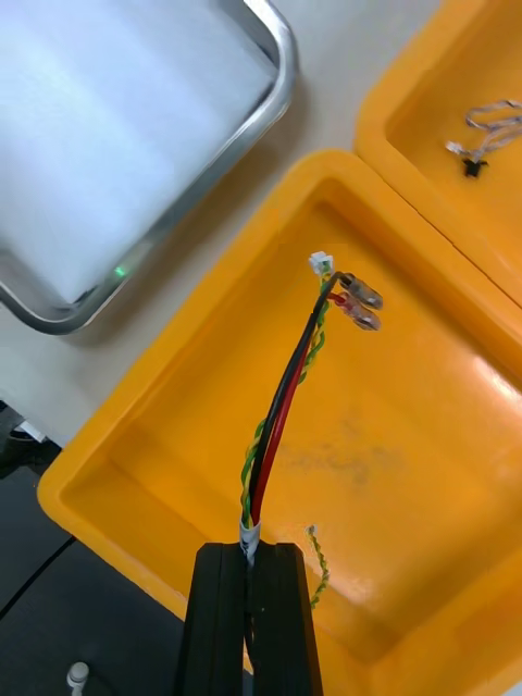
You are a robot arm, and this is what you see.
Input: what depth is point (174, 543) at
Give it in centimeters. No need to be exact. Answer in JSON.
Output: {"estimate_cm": 33}
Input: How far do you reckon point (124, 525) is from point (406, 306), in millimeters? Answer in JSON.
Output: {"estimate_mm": 258}
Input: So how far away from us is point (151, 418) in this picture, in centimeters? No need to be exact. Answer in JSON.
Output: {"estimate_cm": 34}
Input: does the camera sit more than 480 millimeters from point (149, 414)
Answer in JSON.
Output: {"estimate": false}
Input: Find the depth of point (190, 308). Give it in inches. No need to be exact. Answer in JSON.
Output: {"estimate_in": 10}
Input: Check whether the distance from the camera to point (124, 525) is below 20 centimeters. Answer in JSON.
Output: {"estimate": false}
